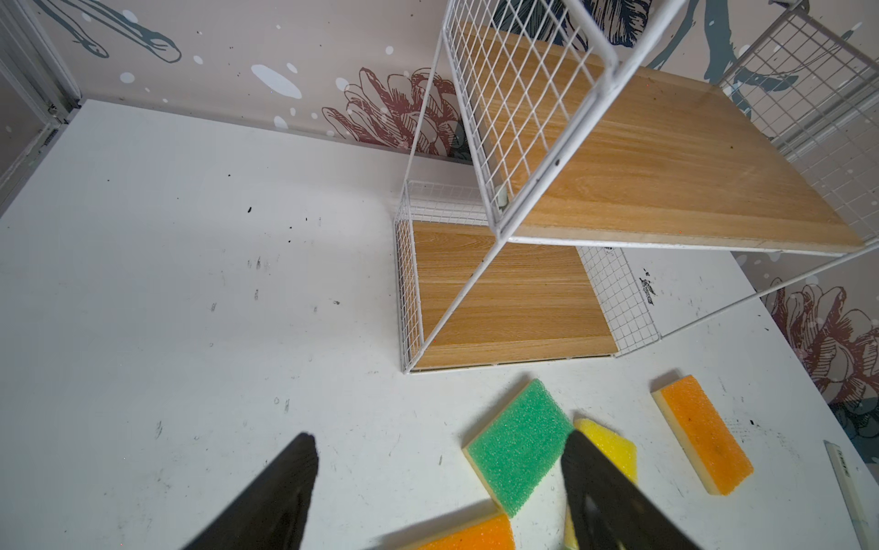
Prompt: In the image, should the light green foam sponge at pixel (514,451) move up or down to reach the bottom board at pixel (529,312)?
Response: up

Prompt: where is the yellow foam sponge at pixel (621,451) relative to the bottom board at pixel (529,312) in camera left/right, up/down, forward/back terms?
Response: right 8.5cm, down 13.9cm, back 6.4cm

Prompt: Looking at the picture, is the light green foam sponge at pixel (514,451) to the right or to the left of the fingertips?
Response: right

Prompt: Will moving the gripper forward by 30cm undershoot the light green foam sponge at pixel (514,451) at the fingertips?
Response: nope

